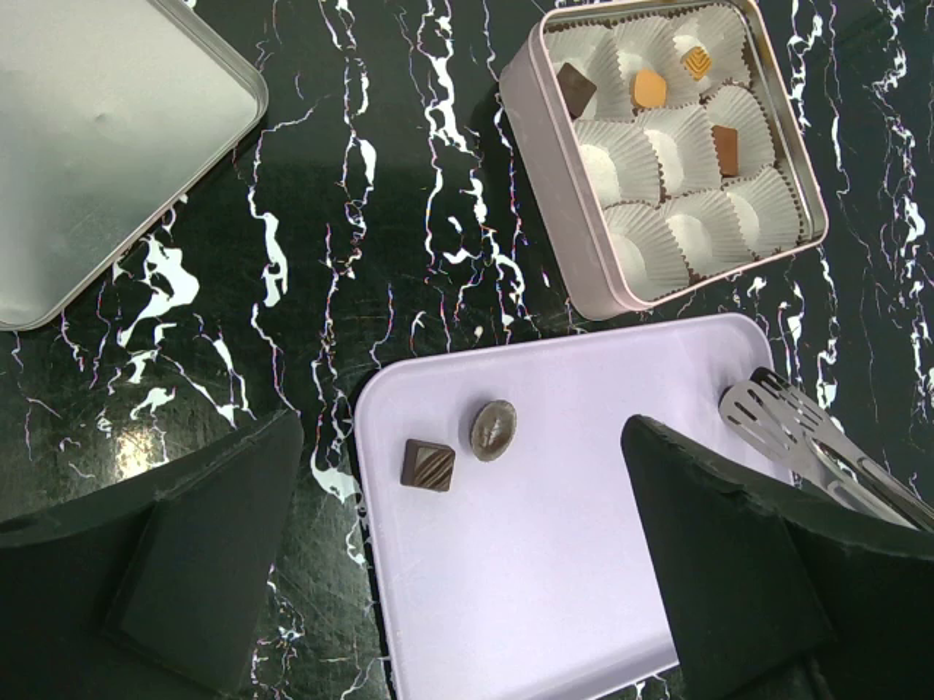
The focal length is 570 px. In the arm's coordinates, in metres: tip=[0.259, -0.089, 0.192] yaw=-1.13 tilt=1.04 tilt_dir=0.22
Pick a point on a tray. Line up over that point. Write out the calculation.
Tray: at (517, 579)
Going straight down, the gripper lands at: (353, 428)
Offset right in the image: about 0.103 m
Offset up in the image: about -0.091 m
Image right, in the arm's axes = (cos(yaw), sin(yaw)) = (cos(-1.13), sin(-1.13)) = (0.427, -0.904)
Image up, in the arm's axes = (-sin(yaw), cos(yaw)) = (0.904, 0.427)
Move = offset right * image right + offset up * image up = 0.103 * (0.427, -0.904) + (-0.091) * (0.904, 0.427) = (-0.038, -0.132) m
Goal = tip + move = (0.259, -0.089) + (-0.038, -0.132) = (0.221, -0.221) m
Length of the move = sqrt((-0.038)^2 + (-0.132)^2) = 0.137 m
Lined up to begin with (within 0.02 m)? 0.137 >= 0.02, so no
